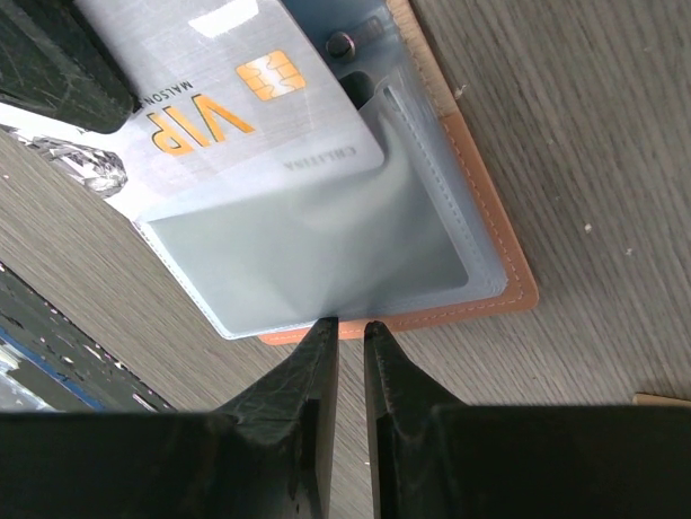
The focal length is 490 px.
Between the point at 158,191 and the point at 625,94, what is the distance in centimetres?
10.7

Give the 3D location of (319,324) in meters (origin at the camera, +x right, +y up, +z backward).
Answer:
(-0.007, -0.018, -0.136)

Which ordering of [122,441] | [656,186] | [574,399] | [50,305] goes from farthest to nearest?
[50,305] → [574,399] → [656,186] → [122,441]

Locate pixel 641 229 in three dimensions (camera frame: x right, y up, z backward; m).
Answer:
(0.068, 0.007, -0.109)

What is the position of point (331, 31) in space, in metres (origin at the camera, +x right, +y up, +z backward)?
(-0.003, 0.045, -0.098)

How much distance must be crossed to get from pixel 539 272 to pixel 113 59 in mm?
109

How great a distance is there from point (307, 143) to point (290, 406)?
0.055 meters

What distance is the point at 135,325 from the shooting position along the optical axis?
0.217 m

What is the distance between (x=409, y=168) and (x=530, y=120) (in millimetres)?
27

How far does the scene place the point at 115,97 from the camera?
95 millimetres

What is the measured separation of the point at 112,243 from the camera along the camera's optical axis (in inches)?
7.12

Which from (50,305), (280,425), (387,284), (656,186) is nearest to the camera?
(280,425)

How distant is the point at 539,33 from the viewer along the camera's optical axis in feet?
0.297

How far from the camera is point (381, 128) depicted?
0.329 feet

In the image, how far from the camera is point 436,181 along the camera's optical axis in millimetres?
105

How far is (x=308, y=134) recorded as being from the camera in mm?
103

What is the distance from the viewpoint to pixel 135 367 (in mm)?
245

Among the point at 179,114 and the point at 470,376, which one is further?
the point at 470,376

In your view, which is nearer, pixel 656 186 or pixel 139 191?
pixel 656 186

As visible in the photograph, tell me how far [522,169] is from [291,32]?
0.058 meters

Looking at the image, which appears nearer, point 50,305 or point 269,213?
point 269,213

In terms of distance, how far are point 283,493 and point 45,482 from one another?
0.094 feet

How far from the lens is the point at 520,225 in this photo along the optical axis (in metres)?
0.119
